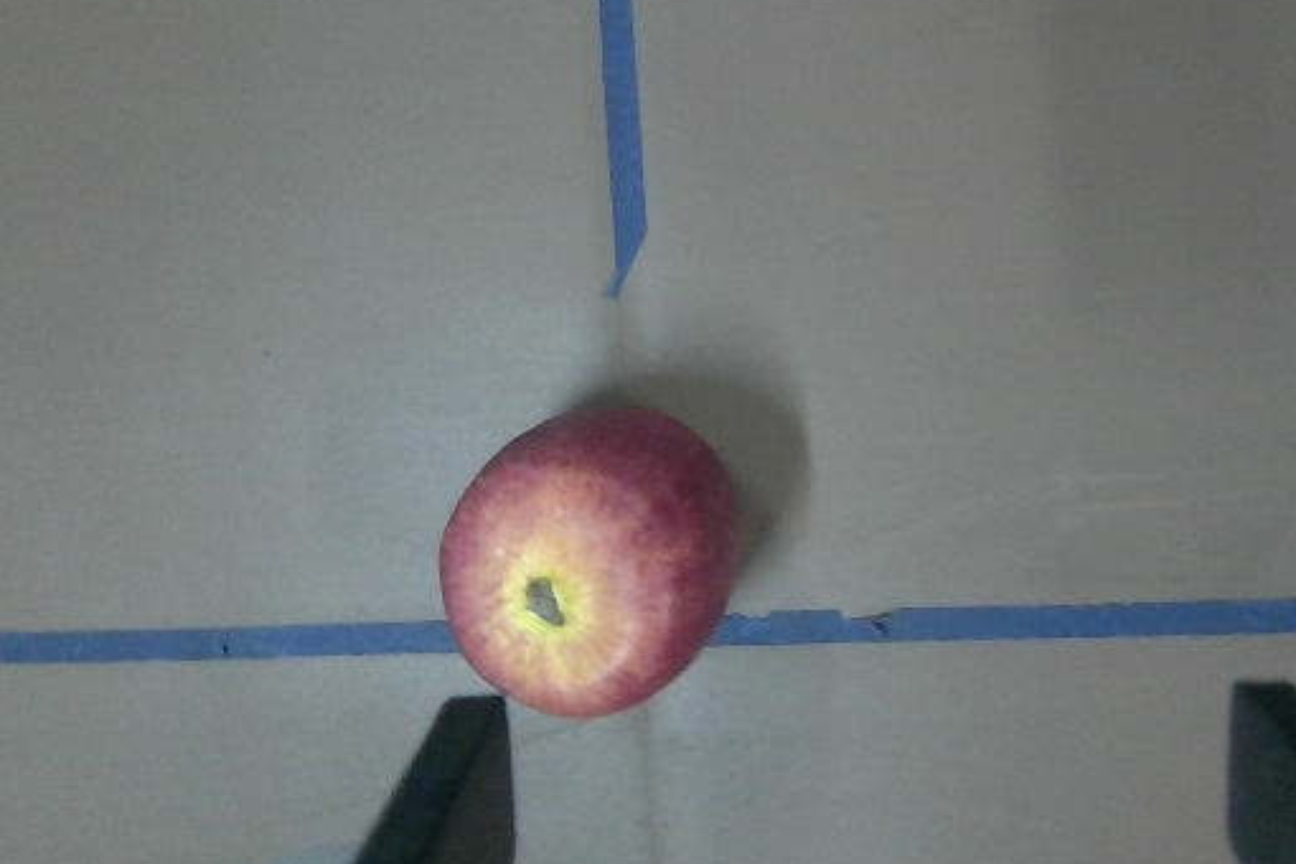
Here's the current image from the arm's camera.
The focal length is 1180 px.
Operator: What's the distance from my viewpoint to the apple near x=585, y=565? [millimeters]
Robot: 290 mm
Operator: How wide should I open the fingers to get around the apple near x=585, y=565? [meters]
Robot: 0.082 m
